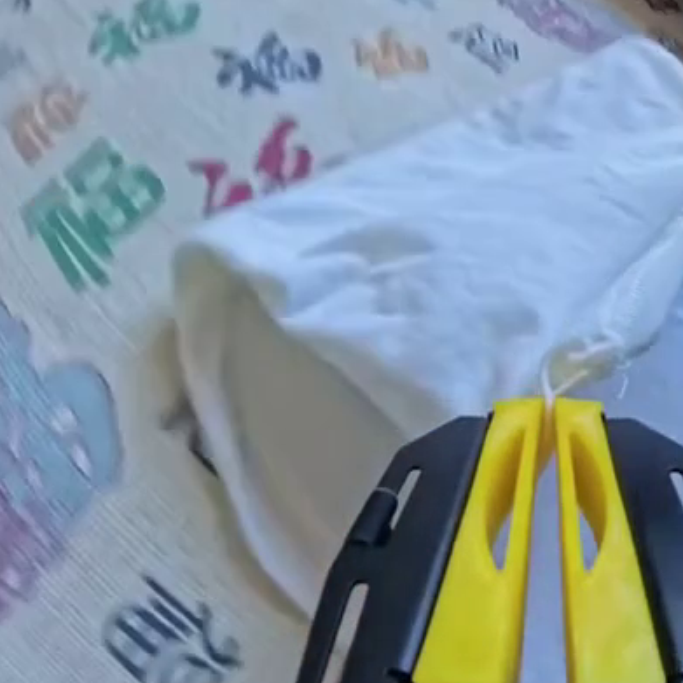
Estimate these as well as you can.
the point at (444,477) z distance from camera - 0.092 m
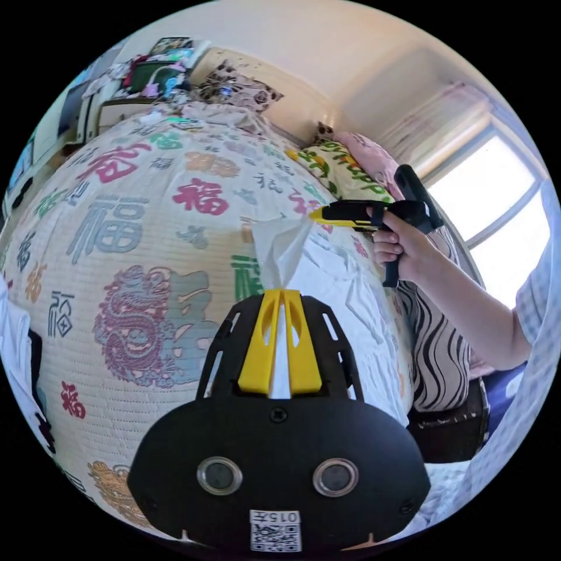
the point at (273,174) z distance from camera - 0.573 m
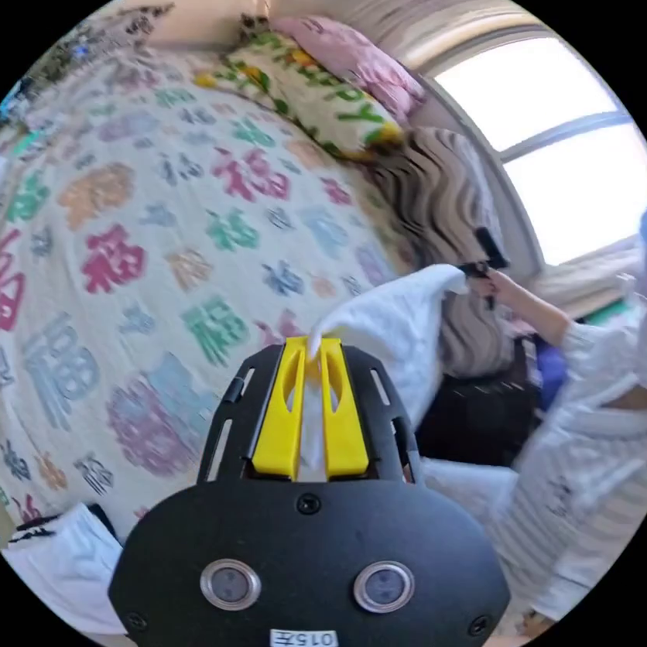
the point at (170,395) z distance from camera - 0.263 m
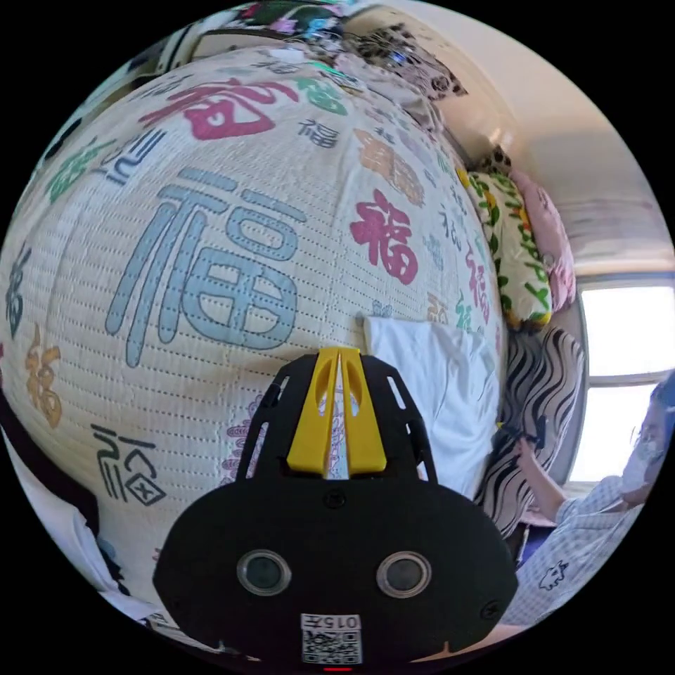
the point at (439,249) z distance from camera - 0.324 m
